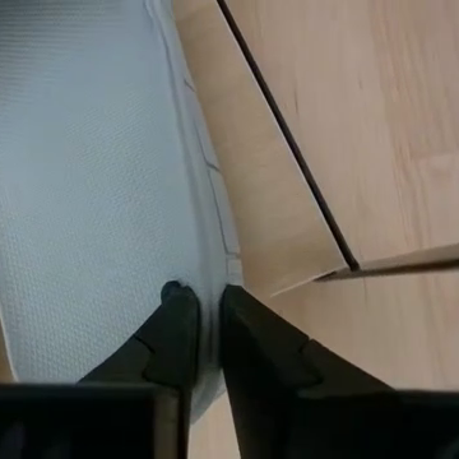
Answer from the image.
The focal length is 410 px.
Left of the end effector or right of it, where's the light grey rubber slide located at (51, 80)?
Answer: left
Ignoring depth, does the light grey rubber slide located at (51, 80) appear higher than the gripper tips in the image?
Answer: yes
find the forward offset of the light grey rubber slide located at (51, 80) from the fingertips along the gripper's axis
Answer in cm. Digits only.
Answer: 6.7
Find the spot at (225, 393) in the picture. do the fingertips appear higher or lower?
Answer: higher
